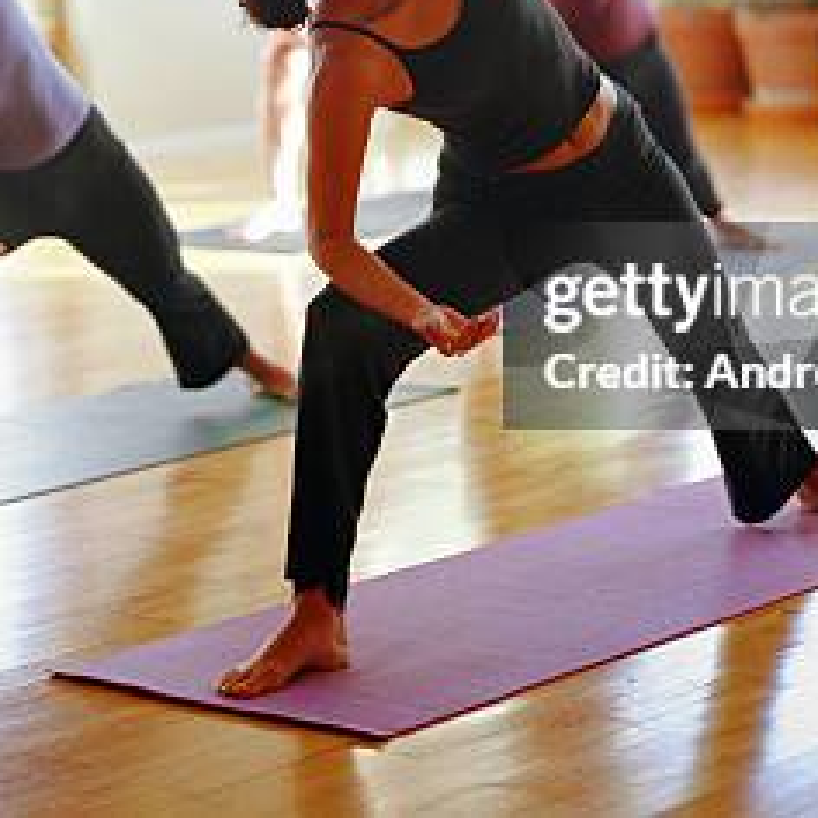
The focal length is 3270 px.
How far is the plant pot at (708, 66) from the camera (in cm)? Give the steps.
Edge pixels: (693, 4), (717, 115)
Real size ≈ 35.4 cm
Apparent size = √((717 − 693)² + (115 − 4)²) = 114 px
Depth = focal length × real size ÷ apparent size = 3270 × 35.4 ÷ 114 = 1015.4 cm
